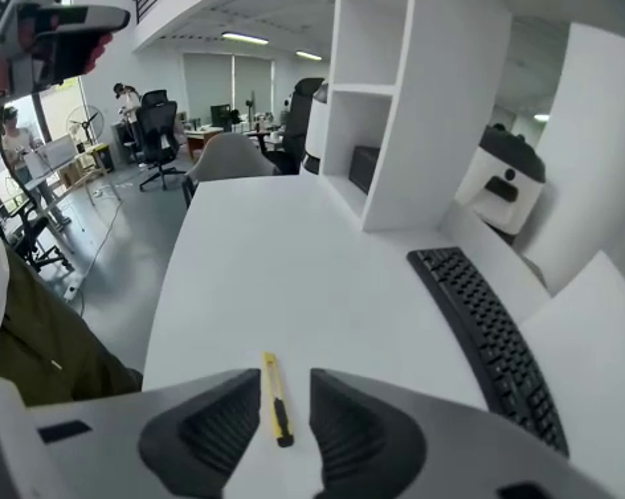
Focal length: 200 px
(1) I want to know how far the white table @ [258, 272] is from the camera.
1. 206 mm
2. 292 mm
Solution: 2
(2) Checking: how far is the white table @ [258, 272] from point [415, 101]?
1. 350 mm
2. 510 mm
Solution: 1
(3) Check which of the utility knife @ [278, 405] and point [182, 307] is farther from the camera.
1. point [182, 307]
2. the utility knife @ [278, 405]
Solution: 1
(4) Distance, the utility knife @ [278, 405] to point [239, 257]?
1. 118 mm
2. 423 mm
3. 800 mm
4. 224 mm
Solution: 4
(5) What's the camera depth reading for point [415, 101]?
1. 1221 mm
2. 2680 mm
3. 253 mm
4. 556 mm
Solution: 3
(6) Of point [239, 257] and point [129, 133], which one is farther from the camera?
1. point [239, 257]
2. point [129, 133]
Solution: 2
